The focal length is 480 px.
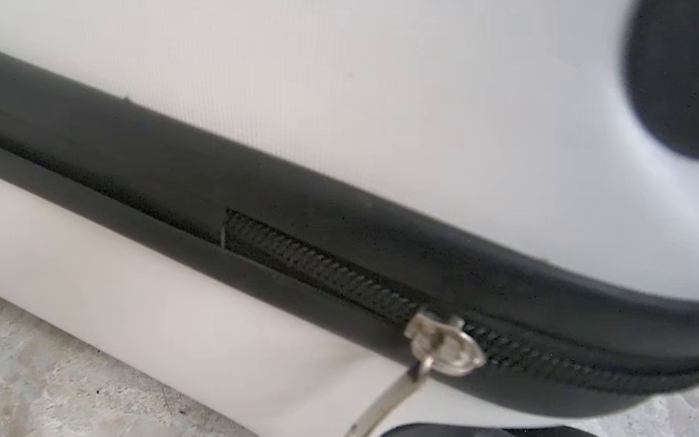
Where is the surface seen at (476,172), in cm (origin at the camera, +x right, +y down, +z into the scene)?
(1.8, -0.6, 8.0)

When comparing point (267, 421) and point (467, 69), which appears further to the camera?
point (267, 421)

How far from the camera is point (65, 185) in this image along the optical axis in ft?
0.327

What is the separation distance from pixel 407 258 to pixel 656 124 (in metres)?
0.036

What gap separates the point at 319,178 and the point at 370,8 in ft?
0.085

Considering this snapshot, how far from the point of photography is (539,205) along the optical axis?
8.1 cm

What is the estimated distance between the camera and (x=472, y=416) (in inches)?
4.47

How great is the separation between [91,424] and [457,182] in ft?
0.537

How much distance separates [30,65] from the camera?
0.279ft

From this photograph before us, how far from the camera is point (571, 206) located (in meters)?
0.081

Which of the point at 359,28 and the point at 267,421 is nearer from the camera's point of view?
the point at 359,28

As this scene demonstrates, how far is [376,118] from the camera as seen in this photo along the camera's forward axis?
0.257 ft

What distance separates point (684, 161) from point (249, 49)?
6.1cm

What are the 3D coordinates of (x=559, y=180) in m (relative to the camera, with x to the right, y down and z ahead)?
(0.028, -0.005, 0.079)

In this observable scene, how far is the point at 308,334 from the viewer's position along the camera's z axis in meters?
0.116

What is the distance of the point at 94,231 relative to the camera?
0.114m

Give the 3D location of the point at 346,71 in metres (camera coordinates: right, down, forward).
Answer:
(-0.001, -0.020, 0.076)

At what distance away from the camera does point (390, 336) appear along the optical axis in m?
0.103

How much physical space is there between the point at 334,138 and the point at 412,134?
0.47 inches

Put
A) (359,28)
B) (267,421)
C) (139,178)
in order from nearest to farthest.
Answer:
(359,28) < (139,178) < (267,421)

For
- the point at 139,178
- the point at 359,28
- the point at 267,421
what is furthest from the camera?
the point at 267,421

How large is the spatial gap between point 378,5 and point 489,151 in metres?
0.025

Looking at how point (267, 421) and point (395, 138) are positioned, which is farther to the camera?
point (267, 421)
